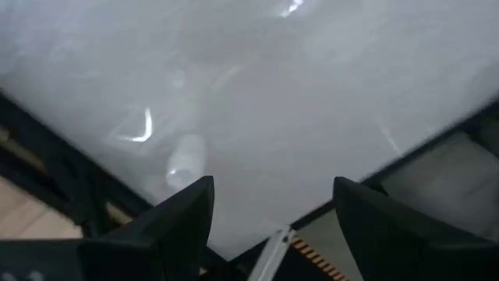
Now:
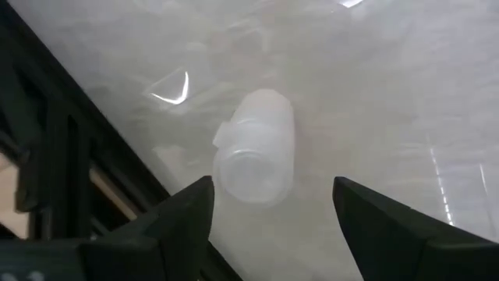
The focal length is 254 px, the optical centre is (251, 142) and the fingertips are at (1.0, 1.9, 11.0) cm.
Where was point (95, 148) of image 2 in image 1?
[103, 189]
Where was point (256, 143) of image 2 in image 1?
[184, 165]
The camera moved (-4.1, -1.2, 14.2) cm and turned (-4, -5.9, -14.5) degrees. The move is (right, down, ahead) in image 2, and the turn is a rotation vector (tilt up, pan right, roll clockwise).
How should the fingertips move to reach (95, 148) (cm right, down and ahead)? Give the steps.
In image 1: (103, 189)
Lens distortion: small
With the camera's turn undone = (103, 189) rotated by (4, 5.9, 14.5) degrees = (132, 136)
Shift in x = 132 - 95 = 37 px
Pixels from centre = 132 - 251 = -119 px
Depth = (focal length · move right - pixels from centre · move ahead) / shift = (254 · (-4.1) - (-119) · 14.2) / 37 = (-1041.4 - (-1689.8)) / 37 = 648.4 / 37 = 17.5 cm
Right of the camera ≈ -10.9 cm
Down from the camera ≈ 0.4 cm
From the fingertips = (right, down, depth) - fingertips = (-10.9, 0.4, 17.5) - (1.0, 1.9, 11.0) = (-11.9, -1.5, 6.5) cm
If I closed now, would that point be between the fingertips? no
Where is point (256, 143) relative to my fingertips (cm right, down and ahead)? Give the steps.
In image 1: (184, 165)
Lens distortion: small
With the camera's turn undone = (184, 165) rotated by (4, 5.9, 14.5) degrees = (210, 133)
Shift in x = 210 - 256 = -46 px
Pixels from centre = 210 - 251 = -41 px
Depth = (focal length · move right - pixels from centre · move ahead) / shift = (254 · (-4.1) - (-41) · 14.2) / (-46) = (-1041.4 - (-582.2)) / (-46) = -459.2 / (-46) = 10.0 cm
Right of the camera = (x - centre x) · depth / focal length = (256 - 251) · 10.0 / 254 = 0.2 cm
Down from the camera = (y - centre y) · depth / focal length = (143 - 142) · 10.0 / 254 = 0.0 cm
From the fingertips = (right, down, depth) - fingertips = (0.2, 0.0, 10.0) - (1.0, 1.9, 11.0) = (-0.8, -1.9, -1.0) cm
If I closed now, would that point be between the fingertips? no
